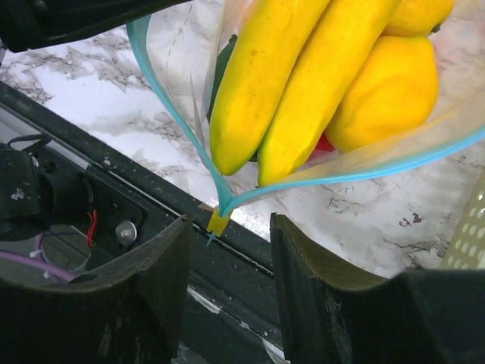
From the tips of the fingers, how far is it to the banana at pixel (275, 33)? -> Distance is 96 mm.
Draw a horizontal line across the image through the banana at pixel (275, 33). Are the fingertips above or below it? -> The fingertips appear below the banana at pixel (275, 33) in the image.
